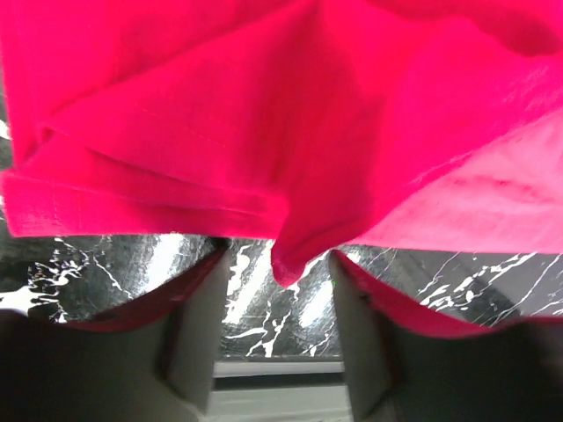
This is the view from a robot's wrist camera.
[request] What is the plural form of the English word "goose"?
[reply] The plural form of "goose" is "geese".
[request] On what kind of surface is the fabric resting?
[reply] The fabric is resting on a dark, marble-patterned surface with white veins.
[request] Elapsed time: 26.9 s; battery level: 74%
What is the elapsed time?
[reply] The elapsed time is 26.9 s.
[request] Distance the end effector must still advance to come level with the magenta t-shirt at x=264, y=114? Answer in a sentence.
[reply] The magenta t-shirt at x=264, y=114 is 5 millimeters ahead.
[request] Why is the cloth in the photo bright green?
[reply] It is not green; it is a bright pinkish red.
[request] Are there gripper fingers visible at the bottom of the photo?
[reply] Yes, two are visible.
